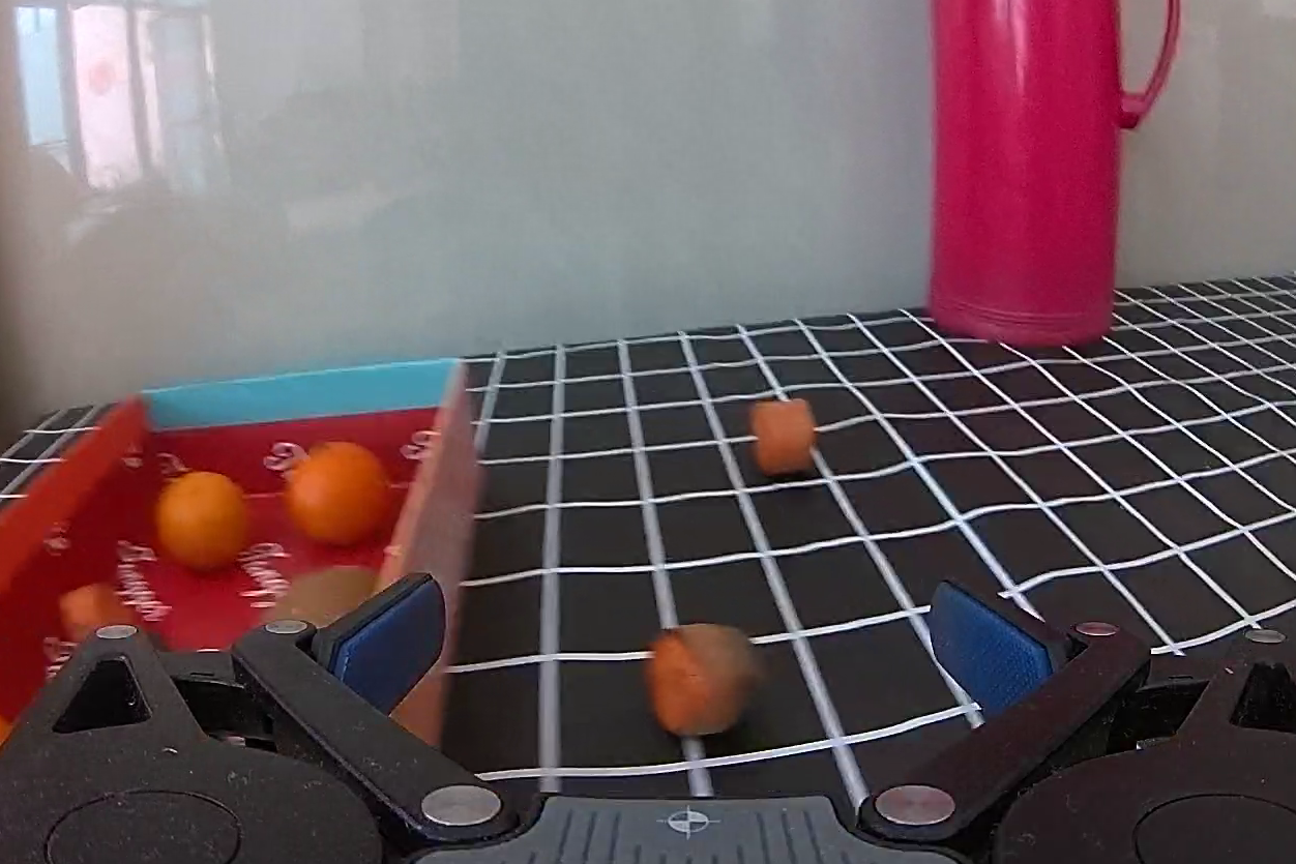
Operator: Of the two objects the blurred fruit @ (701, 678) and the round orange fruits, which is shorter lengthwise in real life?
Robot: blurred fruit
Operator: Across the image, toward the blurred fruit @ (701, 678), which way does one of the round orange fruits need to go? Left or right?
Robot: right
